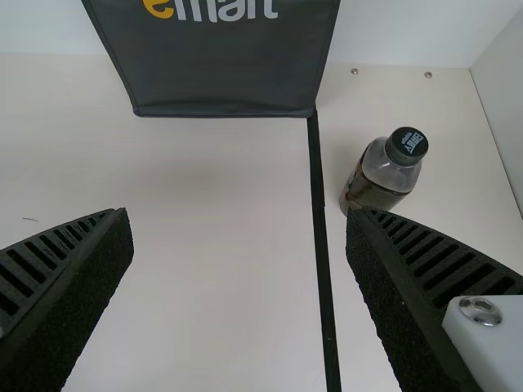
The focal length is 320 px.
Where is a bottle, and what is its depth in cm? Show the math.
Pixel: (384, 172)
Edge pixels: (359, 160), (411, 190)
Apparent size = √((411 - 359)² + (190 - 160)²) = 60 px
Actual size ≈ 6.5 cm
Distance = focal length × actual size / apparent size = 320 × 6.5 / 60 = 34.7 cm
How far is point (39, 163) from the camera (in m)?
0.479
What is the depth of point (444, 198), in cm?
48.5
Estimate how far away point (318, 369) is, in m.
0.380
